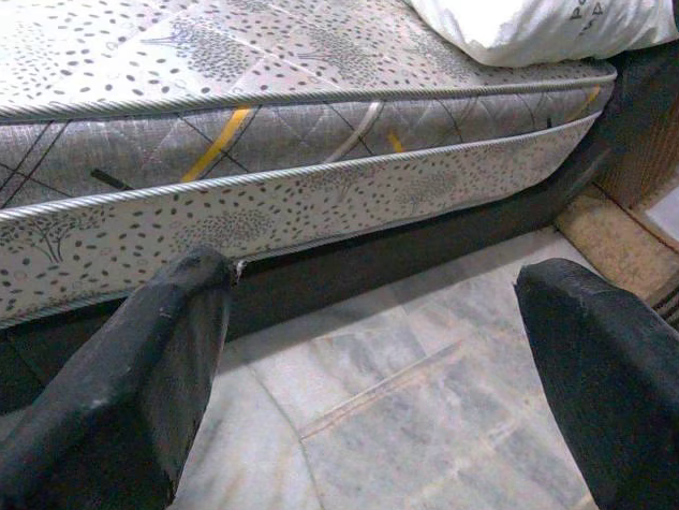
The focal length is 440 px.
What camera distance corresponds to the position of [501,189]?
770 mm

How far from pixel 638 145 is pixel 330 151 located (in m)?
0.886

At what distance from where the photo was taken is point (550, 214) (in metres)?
1.060

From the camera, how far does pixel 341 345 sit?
0.775 m

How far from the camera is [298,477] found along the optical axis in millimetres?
631

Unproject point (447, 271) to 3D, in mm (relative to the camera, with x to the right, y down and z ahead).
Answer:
(239, 35, 945)

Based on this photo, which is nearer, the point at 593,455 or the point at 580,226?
the point at 593,455

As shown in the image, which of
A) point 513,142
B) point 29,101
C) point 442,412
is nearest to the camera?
point 29,101

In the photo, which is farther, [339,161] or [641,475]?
[339,161]

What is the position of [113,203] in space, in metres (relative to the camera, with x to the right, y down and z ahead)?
(-0.189, -0.043, 0.361)

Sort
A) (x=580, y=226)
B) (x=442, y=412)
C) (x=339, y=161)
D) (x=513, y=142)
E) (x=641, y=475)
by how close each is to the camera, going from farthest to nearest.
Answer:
(x=580, y=226) → (x=442, y=412) → (x=513, y=142) → (x=339, y=161) → (x=641, y=475)

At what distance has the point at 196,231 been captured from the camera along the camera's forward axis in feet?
1.454

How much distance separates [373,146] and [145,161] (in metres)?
0.244

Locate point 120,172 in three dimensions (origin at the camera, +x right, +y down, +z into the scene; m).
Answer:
(-0.178, -0.067, 0.352)

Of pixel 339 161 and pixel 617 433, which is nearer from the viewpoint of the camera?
pixel 617 433

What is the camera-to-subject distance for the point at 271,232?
0.514 meters

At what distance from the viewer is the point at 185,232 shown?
1.431 feet

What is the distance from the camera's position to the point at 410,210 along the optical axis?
655mm

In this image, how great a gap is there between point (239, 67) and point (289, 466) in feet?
1.770

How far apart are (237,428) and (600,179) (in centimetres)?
103.5

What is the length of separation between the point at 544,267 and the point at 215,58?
1.326 feet

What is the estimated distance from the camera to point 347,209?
558 mm

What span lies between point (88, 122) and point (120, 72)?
64 millimetres
